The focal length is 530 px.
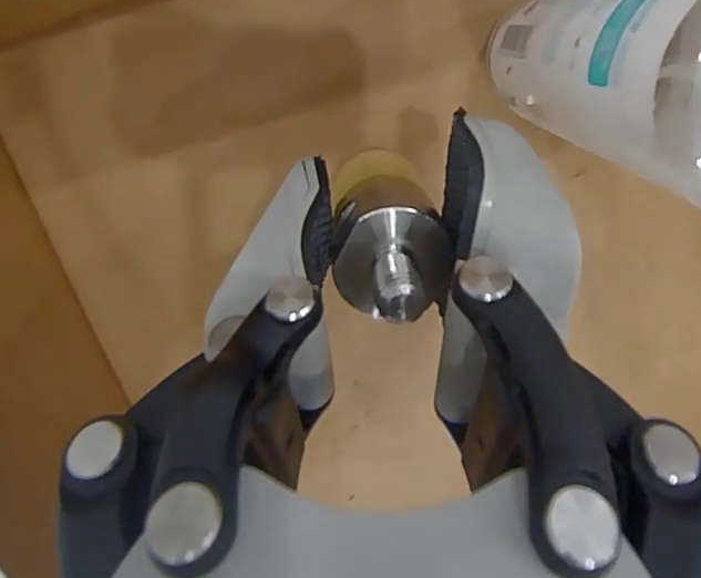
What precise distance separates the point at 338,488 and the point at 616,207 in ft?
0.463

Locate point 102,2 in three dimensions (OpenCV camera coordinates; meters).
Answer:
(-0.066, -0.073, 0.130)

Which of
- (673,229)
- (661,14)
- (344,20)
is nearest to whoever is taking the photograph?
(661,14)

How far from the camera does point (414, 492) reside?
0.712ft

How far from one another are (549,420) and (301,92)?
0.113 metres

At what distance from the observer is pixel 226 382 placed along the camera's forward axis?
0.082 metres

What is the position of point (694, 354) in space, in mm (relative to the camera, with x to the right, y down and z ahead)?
(127, 27, 194)

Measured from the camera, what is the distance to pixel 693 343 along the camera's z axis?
0.192 m

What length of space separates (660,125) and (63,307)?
0.167m

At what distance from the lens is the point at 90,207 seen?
6.43 inches

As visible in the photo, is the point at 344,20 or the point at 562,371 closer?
the point at 562,371

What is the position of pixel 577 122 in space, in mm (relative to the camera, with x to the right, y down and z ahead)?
(43, -31, 94)

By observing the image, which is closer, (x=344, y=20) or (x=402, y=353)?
(x=344, y=20)

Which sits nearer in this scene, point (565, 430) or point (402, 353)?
point (565, 430)

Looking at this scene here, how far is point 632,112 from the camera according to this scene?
0.241 feet

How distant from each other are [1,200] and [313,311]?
11.2cm

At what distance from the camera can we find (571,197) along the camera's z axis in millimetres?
165

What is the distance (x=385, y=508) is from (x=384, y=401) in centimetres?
4.8

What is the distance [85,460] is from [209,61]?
10.8 cm

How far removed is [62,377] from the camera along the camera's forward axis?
0.165 meters

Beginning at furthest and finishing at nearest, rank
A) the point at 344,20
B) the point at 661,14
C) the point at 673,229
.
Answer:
the point at 673,229 → the point at 344,20 → the point at 661,14

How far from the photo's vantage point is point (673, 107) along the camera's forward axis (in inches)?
2.54

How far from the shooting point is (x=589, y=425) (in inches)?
2.82
